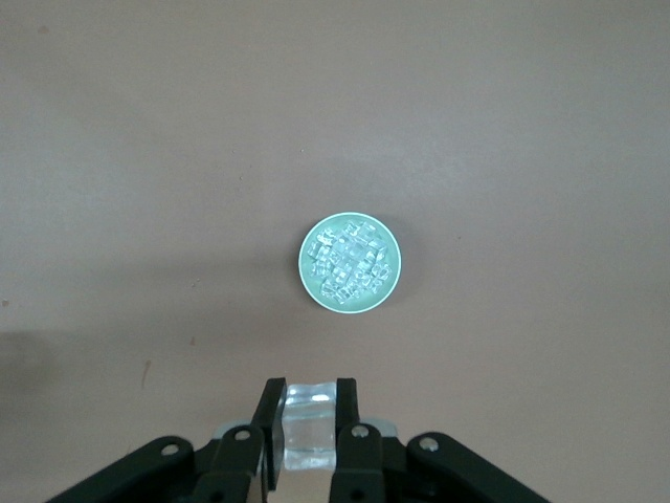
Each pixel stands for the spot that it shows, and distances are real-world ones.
The distance from point (642, 117) to point (588, 256) is twenty centimetres.
The 3D distance between point (510, 398) and point (550, 365) comes to eight centimetres.
The distance of point (631, 116) from point (619, 321) is about twenty-nine centimetres.
The depth of point (35, 442) is sixty-two centimetres.
